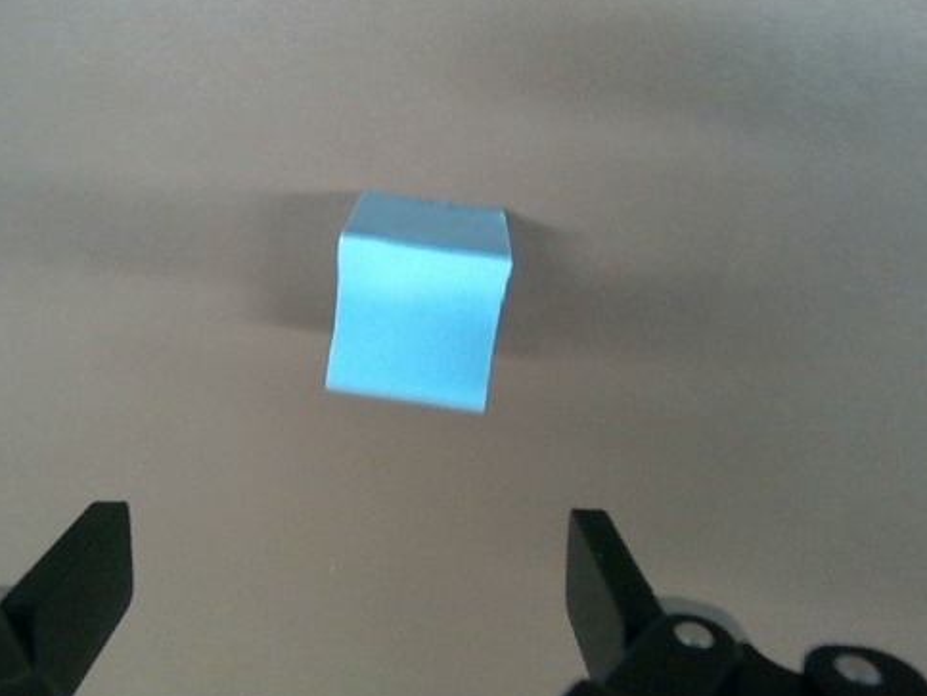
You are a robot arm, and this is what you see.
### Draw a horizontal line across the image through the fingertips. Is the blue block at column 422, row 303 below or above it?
above

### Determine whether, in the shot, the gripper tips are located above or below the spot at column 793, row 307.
below

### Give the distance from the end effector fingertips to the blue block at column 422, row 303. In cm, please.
11.1 cm

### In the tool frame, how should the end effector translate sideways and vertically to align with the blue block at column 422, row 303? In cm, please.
1.9 cm to the right and 4.2 cm up

